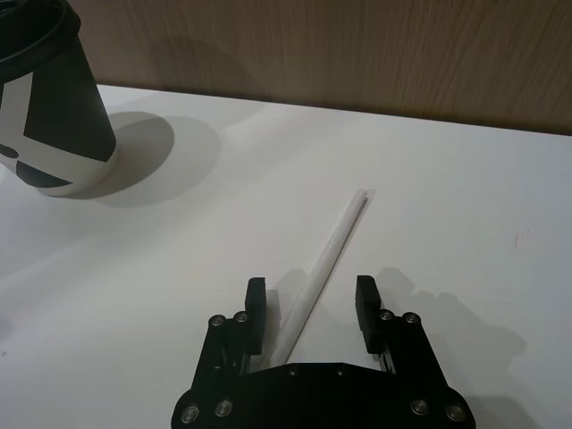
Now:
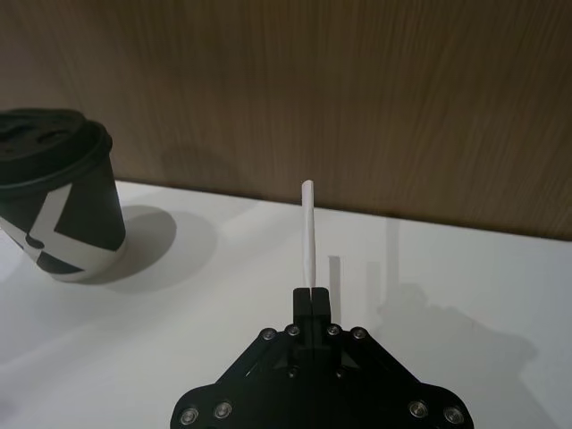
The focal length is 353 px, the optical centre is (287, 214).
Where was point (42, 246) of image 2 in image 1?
[16, 154]
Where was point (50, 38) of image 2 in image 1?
out of view
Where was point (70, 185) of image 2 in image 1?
[30, 75]
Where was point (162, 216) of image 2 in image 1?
[157, 123]
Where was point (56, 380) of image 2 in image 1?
[52, 299]
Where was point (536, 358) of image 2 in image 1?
out of view
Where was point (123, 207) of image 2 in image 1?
[111, 114]
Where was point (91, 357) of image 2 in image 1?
[87, 276]
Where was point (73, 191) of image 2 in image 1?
[35, 84]
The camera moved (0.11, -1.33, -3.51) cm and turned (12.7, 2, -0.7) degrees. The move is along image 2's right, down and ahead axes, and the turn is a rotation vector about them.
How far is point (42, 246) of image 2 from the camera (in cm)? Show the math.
Same point in image 1: (16, 154)
Lens distortion: small
Without the rotation = (16, 154) rotated by (-12.7, -2, 0.7) degrees = (0, 229)
Shift in x = 0 − 42 = -42 px
Pixels from centre = 0 − 287 = -287 px
Depth = (focal length × move right − pixels from centre × move ahead) ÷ shift = (353 × 0.11 − (-287) × (-3.51)) ÷ (-42) = (38.83 − 1007.37) ÷ (-42) = -968.54 ÷ (-42) = 23.1 cm
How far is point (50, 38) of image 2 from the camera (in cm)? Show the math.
Same point in image 1: out of view, so can't triangulate
Depth by eye ≈ 28.7 cm
